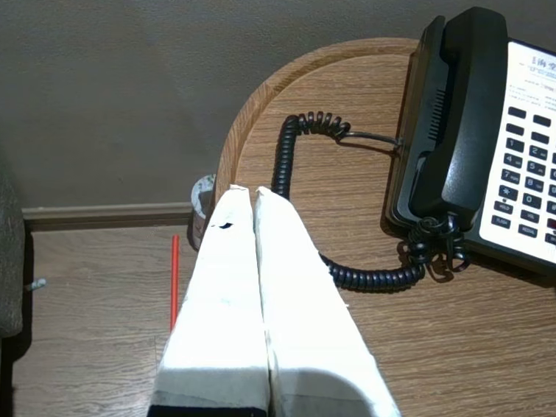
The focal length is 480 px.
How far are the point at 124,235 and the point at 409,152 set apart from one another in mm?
756

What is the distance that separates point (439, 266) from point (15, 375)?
782mm

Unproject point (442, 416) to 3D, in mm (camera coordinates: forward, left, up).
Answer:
(362, -120, -154)

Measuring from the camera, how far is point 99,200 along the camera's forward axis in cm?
90.0

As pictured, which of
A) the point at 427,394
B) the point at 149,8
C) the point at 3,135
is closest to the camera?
the point at 427,394

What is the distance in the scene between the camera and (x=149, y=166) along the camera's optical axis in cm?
82.6

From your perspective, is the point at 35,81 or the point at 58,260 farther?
the point at 58,260

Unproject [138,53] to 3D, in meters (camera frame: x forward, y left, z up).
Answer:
(0.583, 0.176, 0.195)

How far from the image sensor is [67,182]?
0.826m

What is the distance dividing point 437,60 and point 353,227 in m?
0.169

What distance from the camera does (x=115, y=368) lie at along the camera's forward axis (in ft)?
2.833

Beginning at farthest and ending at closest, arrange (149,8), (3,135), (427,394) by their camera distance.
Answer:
1. (3,135)
2. (149,8)
3. (427,394)

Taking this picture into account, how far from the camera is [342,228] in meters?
0.413

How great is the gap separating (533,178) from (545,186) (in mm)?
12

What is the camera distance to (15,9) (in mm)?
488

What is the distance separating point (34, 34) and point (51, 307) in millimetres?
573

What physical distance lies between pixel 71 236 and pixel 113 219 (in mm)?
106

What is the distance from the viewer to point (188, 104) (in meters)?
0.693

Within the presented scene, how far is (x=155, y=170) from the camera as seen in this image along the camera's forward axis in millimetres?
840

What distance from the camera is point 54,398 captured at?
810 mm

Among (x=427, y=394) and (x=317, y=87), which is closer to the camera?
(x=427, y=394)

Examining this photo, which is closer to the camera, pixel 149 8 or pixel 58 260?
pixel 149 8

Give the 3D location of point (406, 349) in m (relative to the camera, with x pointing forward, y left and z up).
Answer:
(0.379, -0.098, -0.109)
